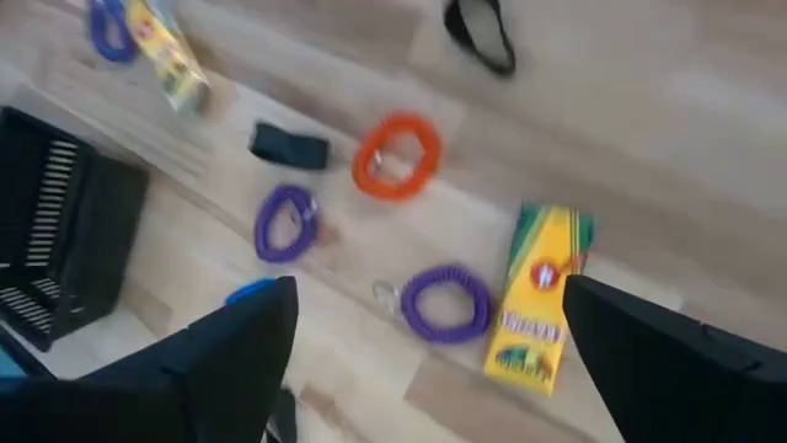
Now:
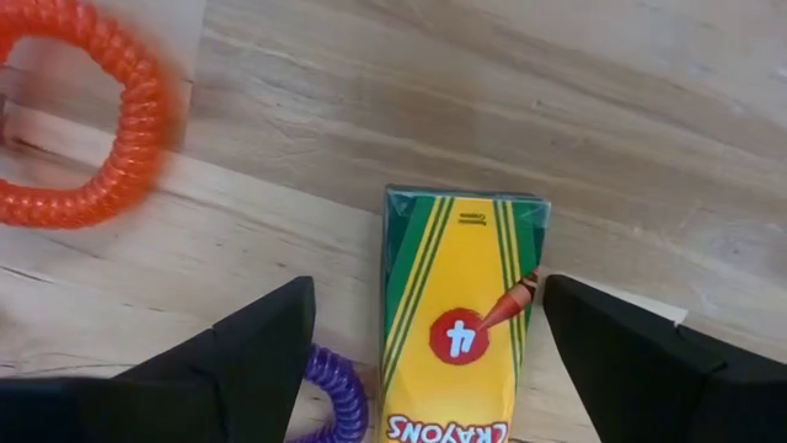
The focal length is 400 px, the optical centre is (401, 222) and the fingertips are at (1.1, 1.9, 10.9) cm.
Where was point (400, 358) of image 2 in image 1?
[514, 283]
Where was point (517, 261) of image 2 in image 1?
[578, 243]
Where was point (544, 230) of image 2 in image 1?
[593, 231]
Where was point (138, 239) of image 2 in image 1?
[407, 210]
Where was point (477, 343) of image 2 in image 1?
[552, 281]
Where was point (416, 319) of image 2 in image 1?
[524, 264]
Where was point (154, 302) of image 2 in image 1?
[405, 240]
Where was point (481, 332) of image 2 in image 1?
[555, 276]
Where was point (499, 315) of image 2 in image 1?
[565, 269]
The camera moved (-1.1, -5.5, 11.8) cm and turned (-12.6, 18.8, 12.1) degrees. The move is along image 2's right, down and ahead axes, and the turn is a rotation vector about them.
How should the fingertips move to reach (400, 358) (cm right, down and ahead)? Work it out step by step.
Match in image 1: (514, 283)
Lens distortion: small
Corrected for the turn = (514, 283) rotated by (12.6, -18.8, -12.1) degrees = (381, 183)
Parallax in y = 183 − 358 = -175 px
Pixels from centre = 183 − 222 = -39 px
Depth = (focal length × move down − pixels from centre × move ahead) ÷ parallax = (400 × (-5.5) − (-39) × 11.8) ÷ (-175) = (-2200 − (-460.2)) ÷ (-175) = -1739.8 ÷ (-175) = 9.9 cm
Right of the camera = (x − centre x) × depth ÷ focal length = (400 − 401) × 9.9 ÷ 400 = 0.0 cm
Down from the camera = (y − centre y) × depth ÷ focal length = (358 − 222) × 9.9 ÷ 400 = 3.4 cm
Offset = (right, down, depth) − fingertips = (0.0, 3.4, 9.9) − (1.1, 1.9, 10.9) = (-1.1, 1.5, -1.0) cm
Would closing now pinch that exact spot? maybe
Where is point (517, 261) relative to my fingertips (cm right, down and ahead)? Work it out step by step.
Match in image 1: (578, 243)
Lens distortion: small
Corrected for the turn = (578, 243) rotated by (12.6, -18.8, -12.1) degrees = (430, 134)
Parallax in y = 134 − 261 = -127 px
Pixels from centre = 134 − 222 = -88 px
Depth = (focal length × move down − pixels from centre × move ahead) ÷ parallax = (400 × (-5.5) − (-88) × 11.8) ÷ (-127) = (-2200 − (-1038.4)) ÷ (-127) = -1161.6 ÷ (-127) = 9.1 cm
Right of the camera = (x − centre x) × depth ÷ focal length = (517 − 401) × 9.1 ÷ 400 = 2.6 cm
Down from the camera = (y − centre y) × depth ÷ focal length = (261 − 222) × 9.1 ÷ 400 = 0.9 cm
Offset = (right, down, depth) − fingertips = (2.6, 0.9, 9.1) − (1.1, 1.9, 10.9) = (1.5, -1.0, -1.8) cm
Would closing now pinch that exact spot? maybe
